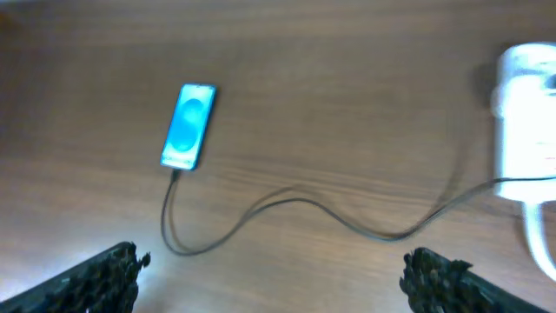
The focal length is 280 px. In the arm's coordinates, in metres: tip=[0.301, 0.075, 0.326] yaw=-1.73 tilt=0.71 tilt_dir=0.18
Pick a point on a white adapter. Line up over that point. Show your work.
White adapter: pixel (524, 99)
Going straight down, the gripper lands at: (338, 231)
Error right in the image: about 0.231 m
Error up in the image: about 0.160 m
Image right, in the arm's axes = (cos(yaw), sin(yaw)) = (cos(-1.73), sin(-1.73)) = (-0.159, -0.987)
Image up, in the arm's axes = (-sin(yaw), cos(yaw)) = (0.987, -0.159)
Move = error right * image right + error up * image up = 0.231 * (-0.159, -0.987) + 0.160 * (0.987, -0.159) = (0.121, -0.253) m
Target = tip + move = (0.301, 0.075) + (0.121, -0.253) = (0.422, -0.178) m
Distance to move = sqrt(0.121^2 + (-0.253)^2) = 0.280 m
Lined up before moving (within 0.02 m)? 0.280 >= 0.02, so no
